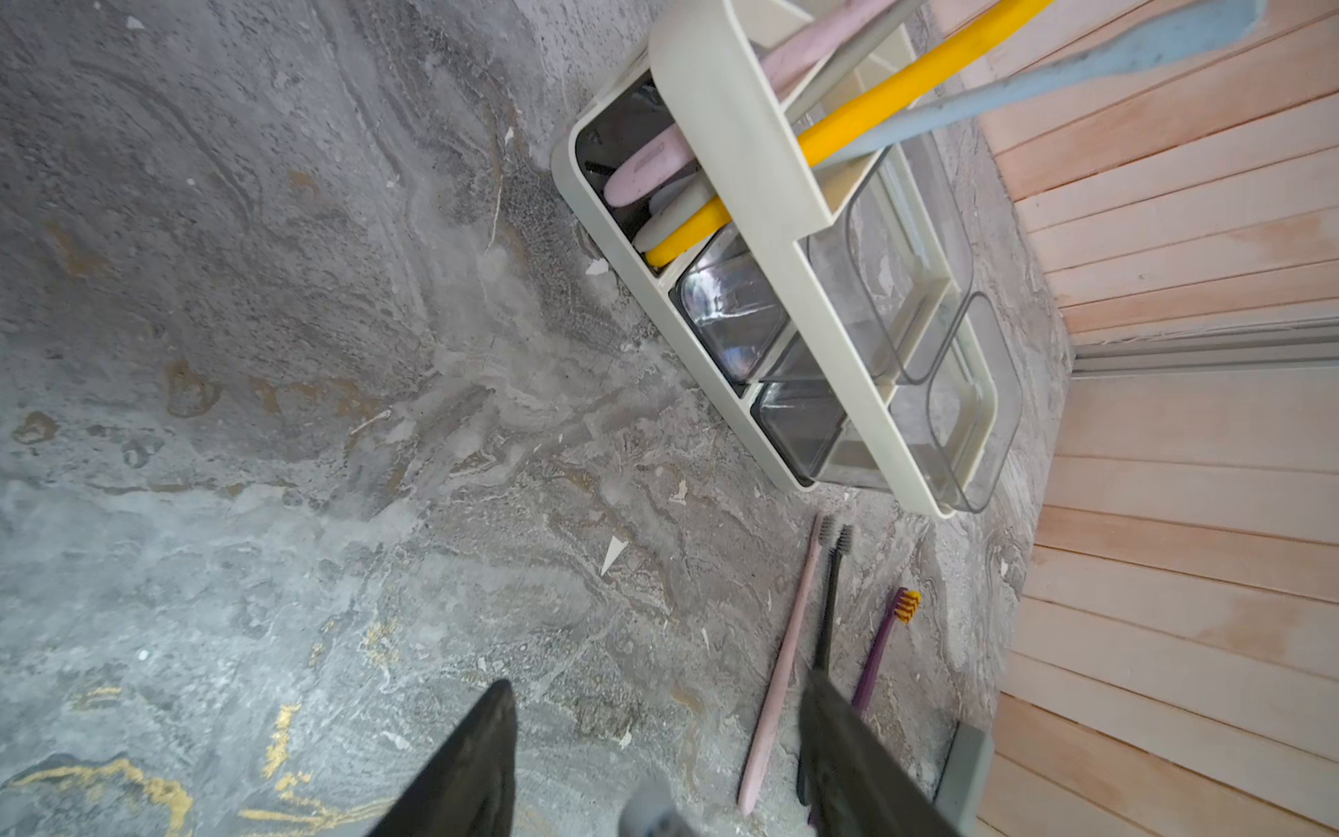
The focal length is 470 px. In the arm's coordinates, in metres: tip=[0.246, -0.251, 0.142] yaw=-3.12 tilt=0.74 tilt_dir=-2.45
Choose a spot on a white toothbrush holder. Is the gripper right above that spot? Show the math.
White toothbrush holder: pixel (747, 181)
Going straight down, the gripper lands at: (482, 546)
Error right in the picture: about 0.054 m
Error up in the picture: about 0.119 m
Picture right, in the arm's axes = (cos(yaw), sin(yaw)) = (cos(-3.12), sin(-3.12)) = (-1.000, -0.022)
Picture up, in the arm's axes = (-sin(yaw), cos(yaw)) = (0.022, -1.000)
Move = error right * picture right + error up * picture up = 0.054 * (-1.000, -0.022) + 0.119 * (0.022, -1.000) = (-0.051, -0.120) m
New position = tip + move = (0.246, -0.251) + (-0.051, -0.120) = (0.195, -0.371) m
Length of the move = sqrt((-0.051)^2 + (-0.120)^2) = 0.130 m
Lined up (within 0.02 m)? 0.130 >= 0.02, so no
